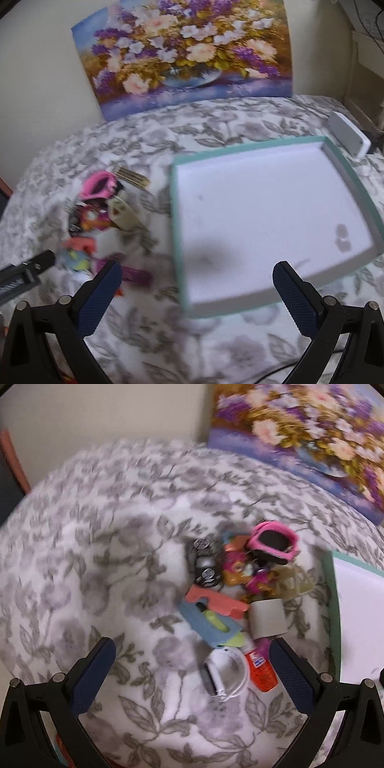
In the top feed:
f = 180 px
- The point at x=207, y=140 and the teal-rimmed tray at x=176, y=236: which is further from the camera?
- The point at x=207, y=140 lies farther out.
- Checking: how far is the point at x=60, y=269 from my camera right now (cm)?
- The depth is 24.3 cm.
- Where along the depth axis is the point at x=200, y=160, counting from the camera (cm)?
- Estimated at 29.0 cm.
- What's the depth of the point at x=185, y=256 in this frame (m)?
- About 0.217 m from the camera.
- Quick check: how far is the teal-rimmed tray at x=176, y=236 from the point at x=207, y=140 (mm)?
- That's roughly 212 mm.
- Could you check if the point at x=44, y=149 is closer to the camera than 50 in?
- Yes
